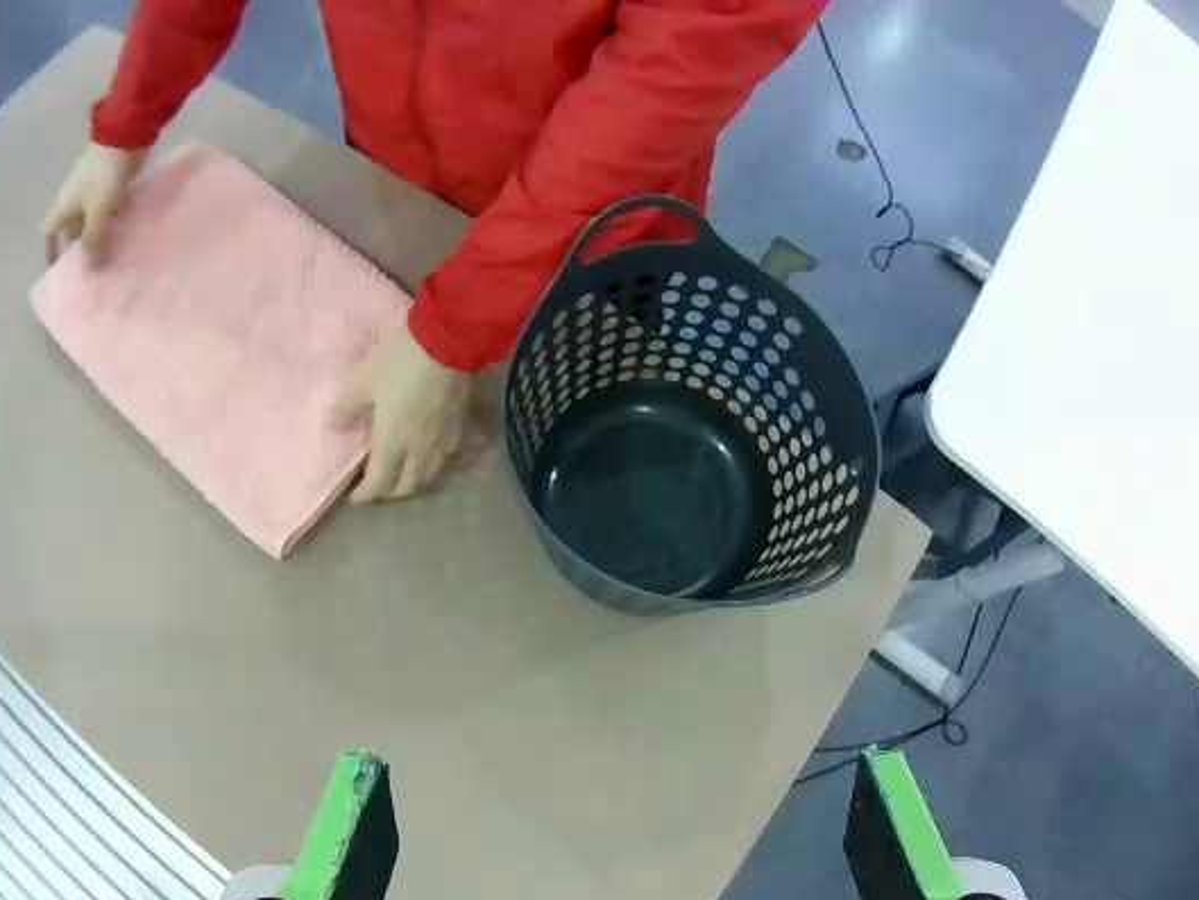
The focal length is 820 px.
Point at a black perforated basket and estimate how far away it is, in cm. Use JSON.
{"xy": [692, 431], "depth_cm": 70.4}
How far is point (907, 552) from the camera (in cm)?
71.4
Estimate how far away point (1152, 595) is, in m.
0.74
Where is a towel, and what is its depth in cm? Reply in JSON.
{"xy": [223, 318], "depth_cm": 66.8}
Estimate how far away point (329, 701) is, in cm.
63.5
